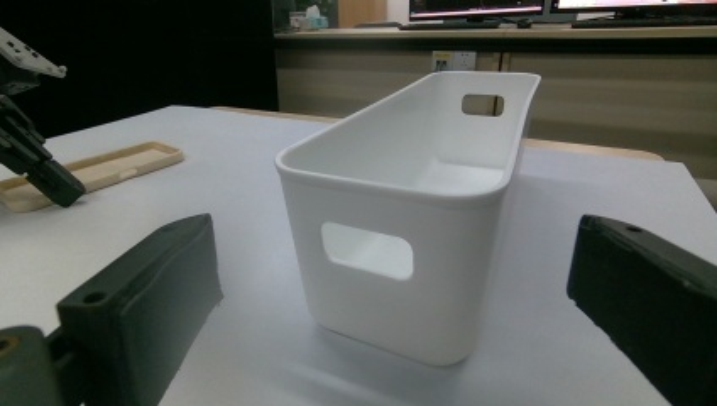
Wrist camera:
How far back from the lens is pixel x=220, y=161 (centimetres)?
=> around 44 cm
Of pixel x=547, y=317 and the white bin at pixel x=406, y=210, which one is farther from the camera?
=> pixel x=547, y=317
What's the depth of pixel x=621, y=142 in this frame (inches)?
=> around 53 in
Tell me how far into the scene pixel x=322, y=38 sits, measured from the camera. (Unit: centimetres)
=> around 135 cm
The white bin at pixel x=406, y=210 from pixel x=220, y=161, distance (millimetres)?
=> around 359 mm
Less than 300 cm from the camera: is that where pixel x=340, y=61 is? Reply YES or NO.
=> YES
